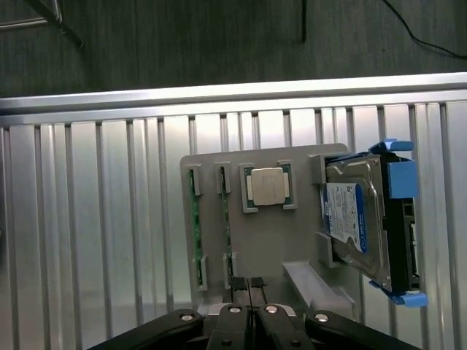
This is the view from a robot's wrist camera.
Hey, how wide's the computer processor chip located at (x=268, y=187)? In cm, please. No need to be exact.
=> 4 centimetres
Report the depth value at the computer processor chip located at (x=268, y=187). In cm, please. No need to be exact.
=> 34 centimetres
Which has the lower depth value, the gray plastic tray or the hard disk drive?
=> the hard disk drive
